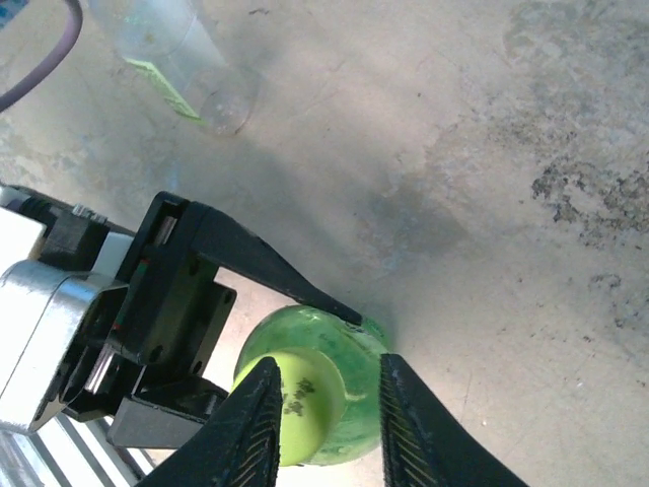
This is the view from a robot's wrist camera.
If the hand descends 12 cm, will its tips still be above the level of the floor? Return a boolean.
true
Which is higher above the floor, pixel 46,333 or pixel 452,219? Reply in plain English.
The one that's higher is pixel 46,333.
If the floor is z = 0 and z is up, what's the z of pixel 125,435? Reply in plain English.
Pixel 125,435 is 17.7 cm above the floor.
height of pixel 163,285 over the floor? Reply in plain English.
Relative to the floor, the height of pixel 163,285 is 18.2 cm.
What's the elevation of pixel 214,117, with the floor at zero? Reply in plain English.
Pixel 214,117 is 2.5 cm above the floor.
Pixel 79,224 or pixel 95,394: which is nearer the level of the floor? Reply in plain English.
The one that's lower is pixel 95,394.
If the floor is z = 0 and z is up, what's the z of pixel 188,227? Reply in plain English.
Relative to the floor, the height of pixel 188,227 is 18.1 cm.
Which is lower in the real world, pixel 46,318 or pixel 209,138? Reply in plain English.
The one that's lower is pixel 209,138.
